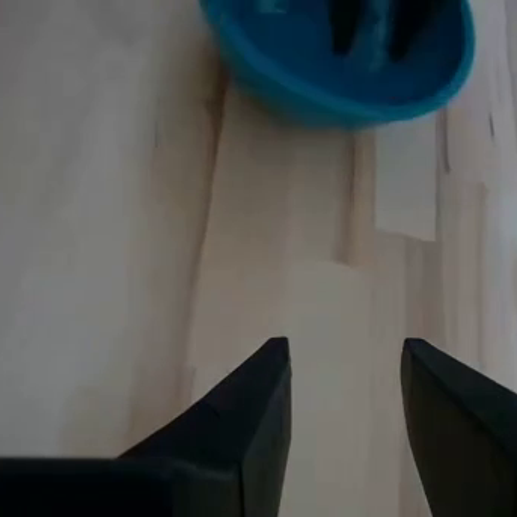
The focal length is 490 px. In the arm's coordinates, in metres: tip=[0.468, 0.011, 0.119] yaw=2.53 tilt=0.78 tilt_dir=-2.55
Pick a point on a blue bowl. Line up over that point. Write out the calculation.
Blue bowl: pixel (338, 68)
Going straight down, the gripper lands at: (225, 406)
Offset right in the image ~ 0.049 m
Offset up in the image ~ 0.186 m
Image right, in the arm's axes = (cos(yaw), sin(yaw)) = (cos(2.53), sin(2.53)) = (-0.819, 0.574)
Image up, in the arm's axes = (-sin(yaw), cos(yaw)) = (-0.574, -0.819)
Move = offset right * image right + offset up * image up = 0.049 * (-0.819, 0.574) + 0.186 * (-0.574, -0.819) = (-0.147, -0.124) m
New position = tip + move = (0.468, 0.011) + (-0.147, -0.124) = (0.321, -0.113) m
Distance to move = sqrt((-0.147)**2 + (-0.124)**2) = 0.192 m
Lined up before the move (within 0.02 m)? 0.192 >= 0.02, so no
